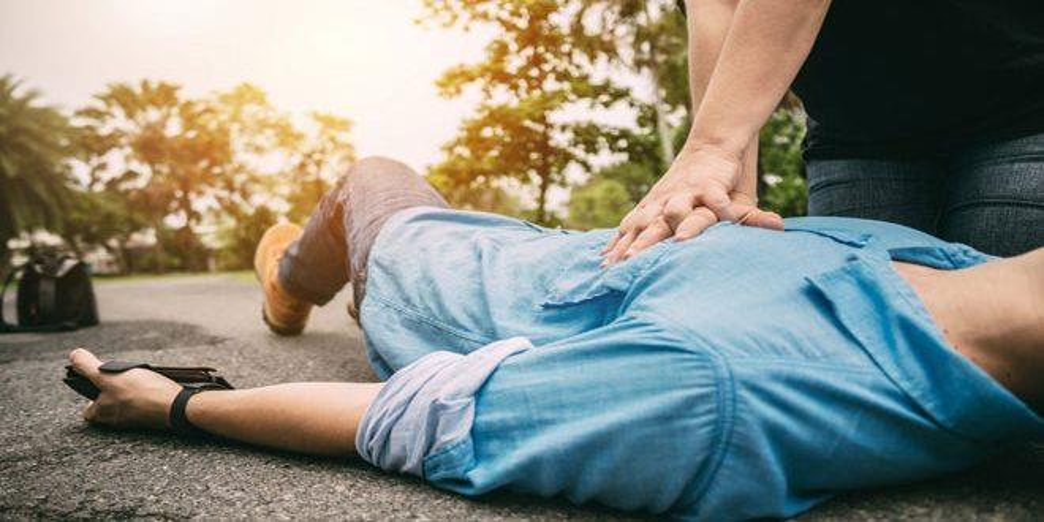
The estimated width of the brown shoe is 10.0 cm.
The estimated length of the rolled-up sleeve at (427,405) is 17.2 cm.
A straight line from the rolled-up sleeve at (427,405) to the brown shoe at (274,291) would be 92.5 cm long.
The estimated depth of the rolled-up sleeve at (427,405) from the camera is 64.0 cm.
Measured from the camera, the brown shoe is 147.3 cm away.
